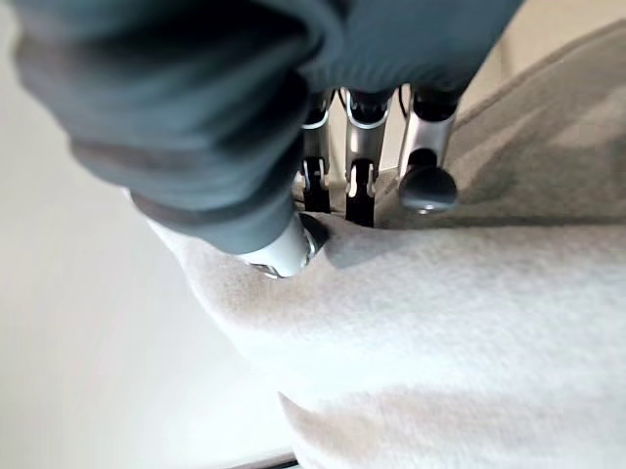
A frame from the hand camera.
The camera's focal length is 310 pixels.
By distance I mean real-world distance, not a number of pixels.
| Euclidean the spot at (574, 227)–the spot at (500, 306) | 4 cm |
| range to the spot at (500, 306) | 12 cm |
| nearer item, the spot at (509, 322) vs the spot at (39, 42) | the spot at (39, 42) |
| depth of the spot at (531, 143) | 13 cm |
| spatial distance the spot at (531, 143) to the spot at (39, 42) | 16 cm |
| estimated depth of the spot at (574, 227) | 11 cm |
